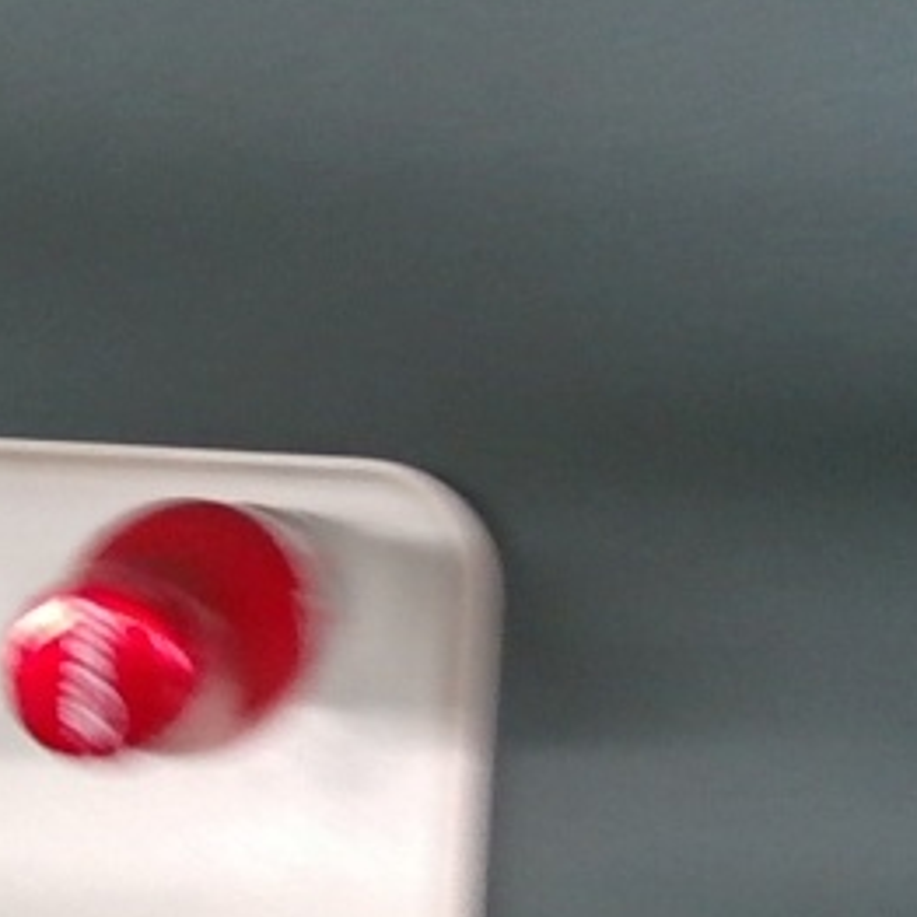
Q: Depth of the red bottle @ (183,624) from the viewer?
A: Approx. 0.239 m
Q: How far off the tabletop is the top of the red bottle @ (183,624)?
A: Approx. 0.151 m
